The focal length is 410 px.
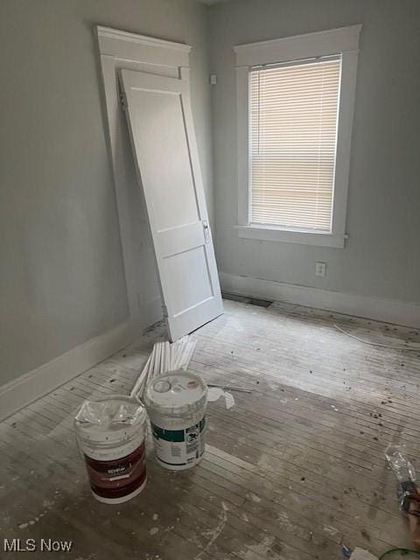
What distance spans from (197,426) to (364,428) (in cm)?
99

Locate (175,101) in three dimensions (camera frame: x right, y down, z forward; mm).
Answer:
(-279, -1446, 3279)

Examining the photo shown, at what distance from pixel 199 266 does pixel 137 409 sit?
70.8 inches

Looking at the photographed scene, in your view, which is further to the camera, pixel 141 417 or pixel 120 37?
pixel 120 37

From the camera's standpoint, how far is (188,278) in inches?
134

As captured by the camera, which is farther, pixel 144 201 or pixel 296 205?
pixel 296 205

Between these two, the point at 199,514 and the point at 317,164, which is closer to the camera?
the point at 199,514

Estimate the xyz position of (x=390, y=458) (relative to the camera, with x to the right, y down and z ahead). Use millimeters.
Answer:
(908, 895, 2039)

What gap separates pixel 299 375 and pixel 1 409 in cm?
188

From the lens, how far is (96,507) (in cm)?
181

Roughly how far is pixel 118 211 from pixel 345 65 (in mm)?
2037

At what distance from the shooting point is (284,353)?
306 cm

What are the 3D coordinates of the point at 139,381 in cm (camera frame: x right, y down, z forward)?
(-47, 67, 271)

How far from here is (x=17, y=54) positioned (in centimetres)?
220

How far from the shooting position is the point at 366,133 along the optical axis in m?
3.16

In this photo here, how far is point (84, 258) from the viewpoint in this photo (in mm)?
2793

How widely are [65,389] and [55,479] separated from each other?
2.55 ft

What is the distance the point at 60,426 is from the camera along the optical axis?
2.33 metres

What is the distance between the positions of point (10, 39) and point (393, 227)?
289 centimetres

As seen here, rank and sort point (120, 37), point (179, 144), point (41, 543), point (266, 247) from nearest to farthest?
1. point (41, 543)
2. point (120, 37)
3. point (179, 144)
4. point (266, 247)

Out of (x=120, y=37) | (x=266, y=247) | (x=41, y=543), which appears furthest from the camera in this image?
(x=266, y=247)

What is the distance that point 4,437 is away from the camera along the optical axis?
2.26 m

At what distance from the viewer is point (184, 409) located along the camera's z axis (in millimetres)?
1832
